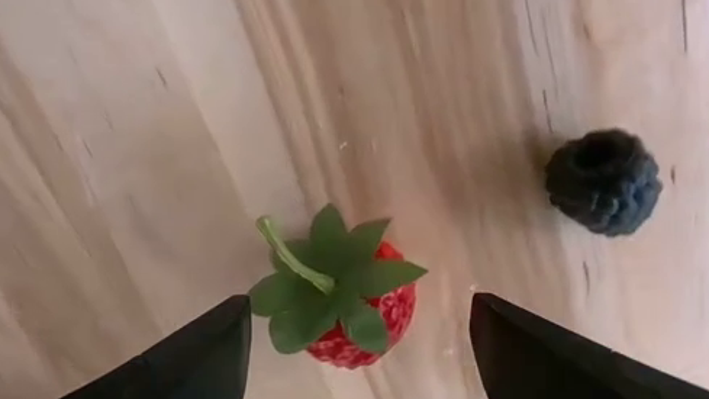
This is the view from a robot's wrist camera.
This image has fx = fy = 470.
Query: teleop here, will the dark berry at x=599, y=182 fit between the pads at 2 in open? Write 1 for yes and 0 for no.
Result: 1
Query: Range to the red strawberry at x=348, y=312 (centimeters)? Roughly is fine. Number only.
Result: 11
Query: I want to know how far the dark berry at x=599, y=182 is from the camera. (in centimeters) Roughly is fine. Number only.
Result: 10
